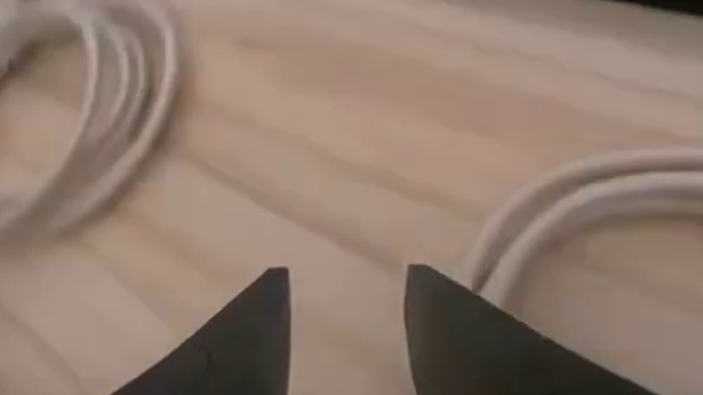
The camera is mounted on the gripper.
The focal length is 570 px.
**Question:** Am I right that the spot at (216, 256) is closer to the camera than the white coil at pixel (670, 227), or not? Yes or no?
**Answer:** No.

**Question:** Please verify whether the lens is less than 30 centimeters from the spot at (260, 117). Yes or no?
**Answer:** Yes.

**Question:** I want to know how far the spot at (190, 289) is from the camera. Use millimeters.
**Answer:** 214 millimeters.

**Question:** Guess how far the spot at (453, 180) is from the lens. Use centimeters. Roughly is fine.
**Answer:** 21 centimeters.

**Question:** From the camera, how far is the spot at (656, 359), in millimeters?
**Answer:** 165 millimeters.

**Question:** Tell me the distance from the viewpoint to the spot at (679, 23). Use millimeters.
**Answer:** 211 millimeters.

